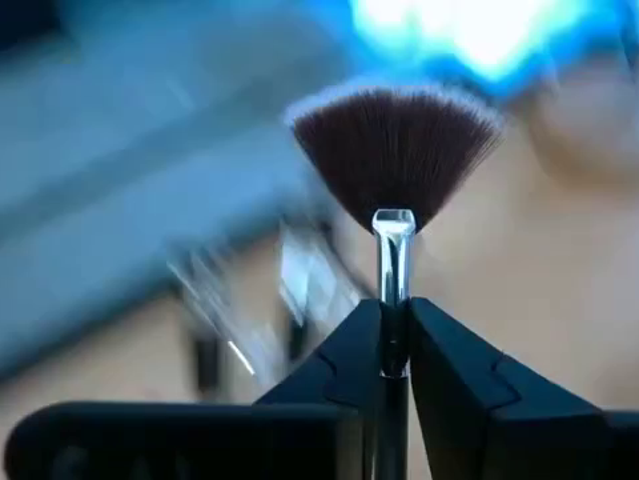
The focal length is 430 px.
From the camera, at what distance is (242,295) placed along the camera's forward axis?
0.329 metres

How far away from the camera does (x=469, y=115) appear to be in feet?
0.303

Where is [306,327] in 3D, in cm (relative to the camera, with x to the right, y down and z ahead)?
(-0.9, 6.2, 30.8)

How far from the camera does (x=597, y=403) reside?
0.263 metres

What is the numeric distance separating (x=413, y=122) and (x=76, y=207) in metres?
1.640

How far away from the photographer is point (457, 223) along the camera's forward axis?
1.133 feet

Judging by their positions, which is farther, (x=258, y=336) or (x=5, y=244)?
(x=5, y=244)

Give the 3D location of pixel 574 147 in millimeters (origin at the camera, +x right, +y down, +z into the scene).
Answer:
(223, -81, 365)

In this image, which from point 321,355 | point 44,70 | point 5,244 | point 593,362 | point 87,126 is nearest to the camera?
point 321,355

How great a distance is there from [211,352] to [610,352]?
27.4 cm

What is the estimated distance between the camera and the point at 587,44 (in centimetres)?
40.3

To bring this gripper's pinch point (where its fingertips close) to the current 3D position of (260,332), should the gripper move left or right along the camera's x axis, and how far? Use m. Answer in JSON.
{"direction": "left", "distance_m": 0.058}

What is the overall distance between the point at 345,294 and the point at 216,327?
97 millimetres

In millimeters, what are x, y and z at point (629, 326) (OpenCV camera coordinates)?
(215, 60, 286)

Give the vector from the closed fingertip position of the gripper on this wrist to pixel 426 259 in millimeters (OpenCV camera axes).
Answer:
(68, -5, 222)

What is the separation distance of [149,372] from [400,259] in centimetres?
26.9

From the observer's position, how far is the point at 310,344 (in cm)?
30.0

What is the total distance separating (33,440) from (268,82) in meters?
1.853

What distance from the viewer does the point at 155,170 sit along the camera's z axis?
1549 millimetres

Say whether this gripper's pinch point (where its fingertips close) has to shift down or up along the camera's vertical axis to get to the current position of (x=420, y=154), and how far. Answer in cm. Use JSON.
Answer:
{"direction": "up", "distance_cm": 3.9}

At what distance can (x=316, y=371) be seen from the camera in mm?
67

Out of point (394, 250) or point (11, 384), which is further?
point (11, 384)

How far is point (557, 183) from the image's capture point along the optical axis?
0.357 meters

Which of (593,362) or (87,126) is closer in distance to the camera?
(593,362)

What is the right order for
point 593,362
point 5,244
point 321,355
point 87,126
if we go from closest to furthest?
point 321,355
point 593,362
point 5,244
point 87,126

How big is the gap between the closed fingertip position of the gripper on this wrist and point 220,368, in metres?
0.219

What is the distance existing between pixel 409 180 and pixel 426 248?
0.828 feet
